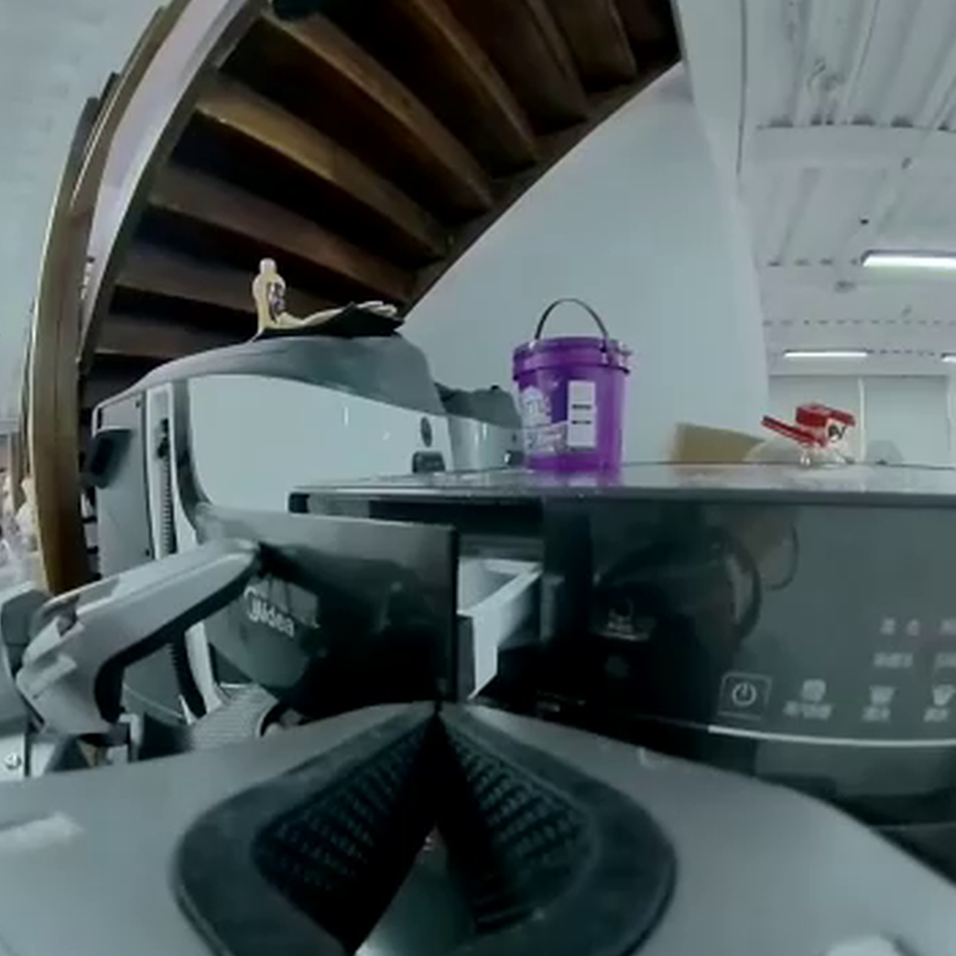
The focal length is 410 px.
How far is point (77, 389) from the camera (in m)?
1.108
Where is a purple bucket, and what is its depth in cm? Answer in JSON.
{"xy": [571, 384], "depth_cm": 50.3}
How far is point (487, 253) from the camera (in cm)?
158.3
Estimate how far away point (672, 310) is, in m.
1.334
